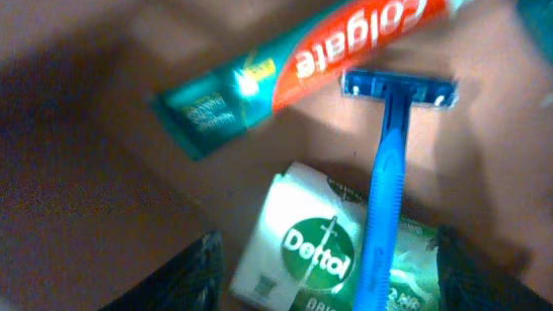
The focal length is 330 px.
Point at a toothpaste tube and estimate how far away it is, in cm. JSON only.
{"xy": [209, 109], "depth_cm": 13.3}
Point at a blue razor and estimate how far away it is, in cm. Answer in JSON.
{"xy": [402, 89], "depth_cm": 11.9}
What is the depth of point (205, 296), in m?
0.083
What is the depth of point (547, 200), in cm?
13.0
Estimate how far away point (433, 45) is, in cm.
12.4
